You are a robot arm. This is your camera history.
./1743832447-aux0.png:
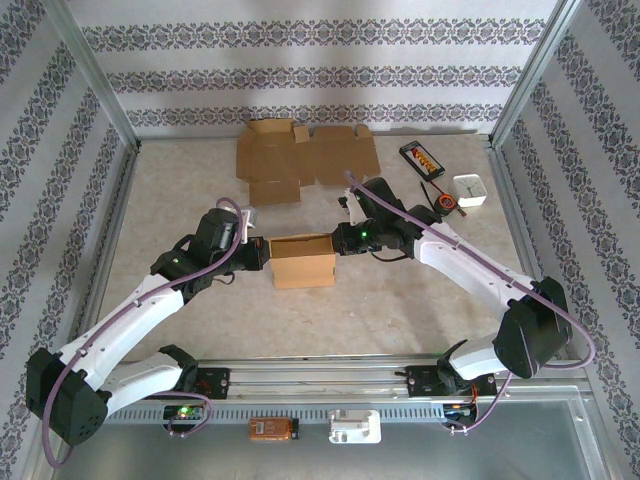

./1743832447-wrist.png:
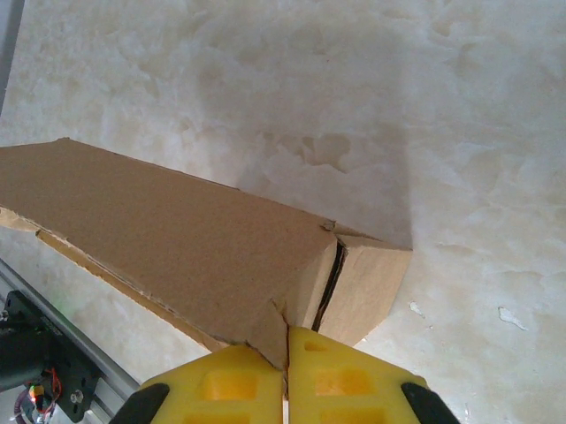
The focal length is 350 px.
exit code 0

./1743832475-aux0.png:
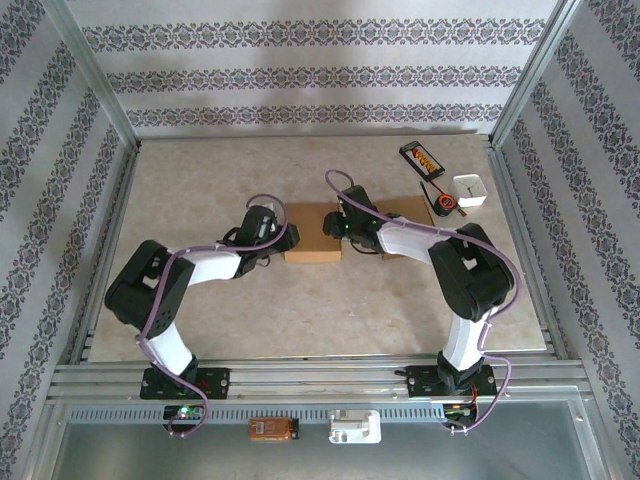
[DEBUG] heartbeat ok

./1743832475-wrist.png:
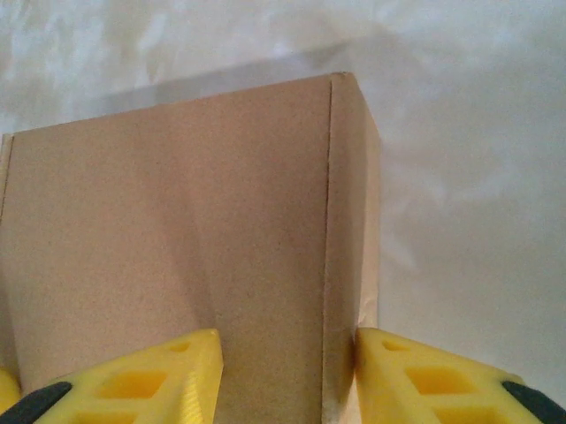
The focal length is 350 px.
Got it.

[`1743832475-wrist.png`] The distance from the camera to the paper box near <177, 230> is four inches.
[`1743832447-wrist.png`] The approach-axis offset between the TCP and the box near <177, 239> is one inch.
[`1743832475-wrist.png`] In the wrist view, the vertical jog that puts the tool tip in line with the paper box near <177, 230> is one inch up.
